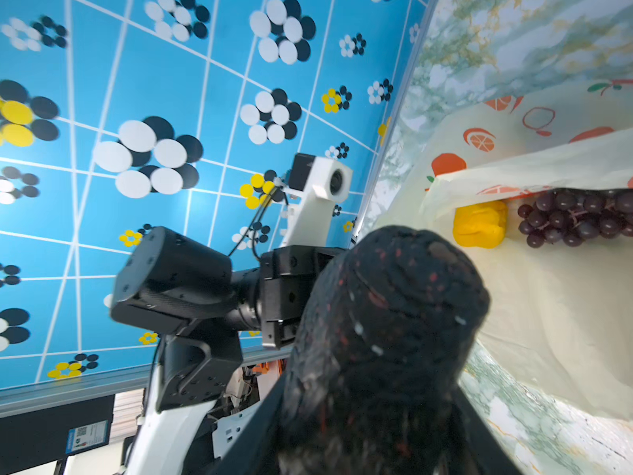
which one closer to camera, the surface at 389,238 or the surface at 452,104? Reply in plain English. The surface at 389,238, I think.
How far is the surface at 504,222 from me, looking through this camera? Reply in plain English. 12.8 inches.
What's the camera depth reading for the surface at 72,245? Reply in plain English. It's about 20.7 inches away.
